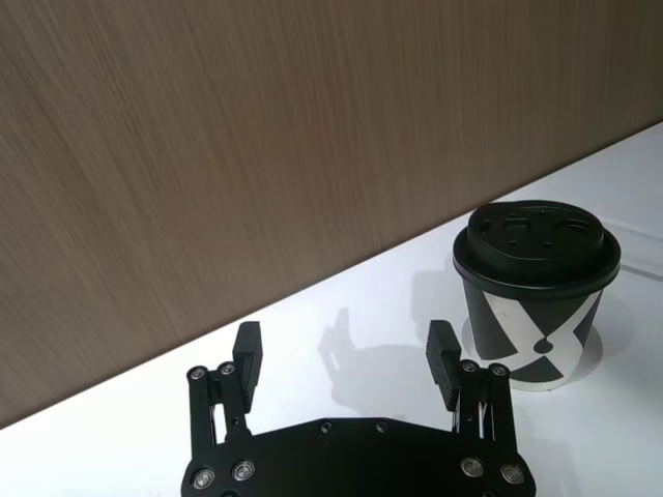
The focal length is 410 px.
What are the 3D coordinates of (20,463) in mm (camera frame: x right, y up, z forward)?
(-230, -158, 300)

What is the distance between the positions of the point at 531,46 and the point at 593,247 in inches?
13.28

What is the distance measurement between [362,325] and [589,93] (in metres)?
0.435

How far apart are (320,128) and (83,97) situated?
0.609ft

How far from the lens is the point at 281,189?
374 mm

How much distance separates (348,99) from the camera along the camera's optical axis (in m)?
0.371

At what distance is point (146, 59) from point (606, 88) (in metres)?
0.553

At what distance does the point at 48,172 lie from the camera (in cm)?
28.6

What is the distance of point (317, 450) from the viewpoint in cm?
11.8

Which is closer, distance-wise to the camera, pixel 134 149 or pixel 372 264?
pixel 134 149

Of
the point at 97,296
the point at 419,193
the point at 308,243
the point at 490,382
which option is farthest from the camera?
the point at 419,193

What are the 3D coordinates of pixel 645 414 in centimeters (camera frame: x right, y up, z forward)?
(18.4, -9.6, 23.6)

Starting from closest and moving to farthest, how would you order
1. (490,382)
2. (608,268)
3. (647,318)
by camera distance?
1. (490,382)
2. (608,268)
3. (647,318)

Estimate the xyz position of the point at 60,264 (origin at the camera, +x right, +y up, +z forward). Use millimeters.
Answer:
(-209, -11, 313)

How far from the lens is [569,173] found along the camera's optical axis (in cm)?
53.1

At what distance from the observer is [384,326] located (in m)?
0.354

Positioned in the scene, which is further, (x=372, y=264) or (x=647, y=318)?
(x=372, y=264)

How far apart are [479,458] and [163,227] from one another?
299 millimetres

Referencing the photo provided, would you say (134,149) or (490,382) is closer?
(490,382)

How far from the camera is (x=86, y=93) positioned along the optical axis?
28.0 centimetres

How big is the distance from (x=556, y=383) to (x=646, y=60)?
1.725ft

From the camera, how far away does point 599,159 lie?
0.549m

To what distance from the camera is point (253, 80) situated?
0.327 m
